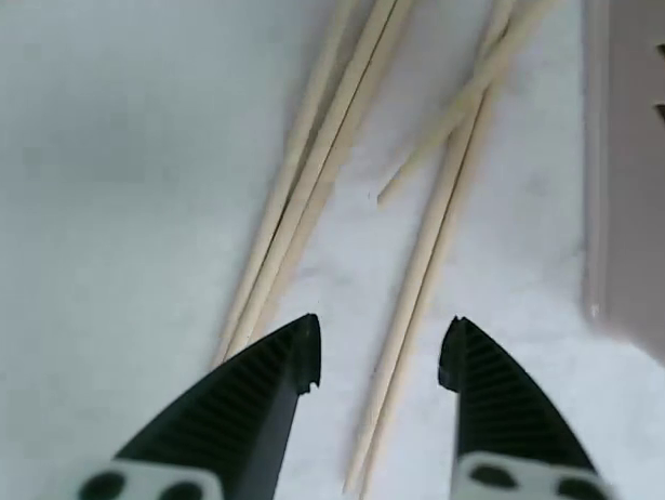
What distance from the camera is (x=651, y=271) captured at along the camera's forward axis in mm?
166

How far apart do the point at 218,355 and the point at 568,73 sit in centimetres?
16.8

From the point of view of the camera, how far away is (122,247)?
0.178 meters

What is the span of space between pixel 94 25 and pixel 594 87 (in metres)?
0.172

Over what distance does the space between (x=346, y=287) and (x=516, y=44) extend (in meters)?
0.107

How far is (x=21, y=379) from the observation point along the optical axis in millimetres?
190

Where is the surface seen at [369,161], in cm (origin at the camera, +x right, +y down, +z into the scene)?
(1.3, -3.2, 17.7)

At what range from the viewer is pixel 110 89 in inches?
6.41

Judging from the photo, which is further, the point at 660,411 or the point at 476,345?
the point at 660,411

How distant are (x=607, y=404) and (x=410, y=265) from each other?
0.116 m

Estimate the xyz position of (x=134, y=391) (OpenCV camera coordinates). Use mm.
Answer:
(-78, 56, 195)

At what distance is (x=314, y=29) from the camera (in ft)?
0.537

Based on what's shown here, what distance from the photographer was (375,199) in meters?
0.181

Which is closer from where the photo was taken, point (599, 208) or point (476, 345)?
point (476, 345)

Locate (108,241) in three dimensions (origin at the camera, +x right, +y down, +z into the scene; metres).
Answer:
(-0.080, -0.003, 0.177)

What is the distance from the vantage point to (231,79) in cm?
16.6

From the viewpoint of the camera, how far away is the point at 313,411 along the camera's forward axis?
204 millimetres

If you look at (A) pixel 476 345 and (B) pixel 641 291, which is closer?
(A) pixel 476 345

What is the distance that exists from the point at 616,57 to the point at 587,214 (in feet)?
0.189

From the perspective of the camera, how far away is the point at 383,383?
0.203 m

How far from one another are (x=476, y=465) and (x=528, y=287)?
0.135m
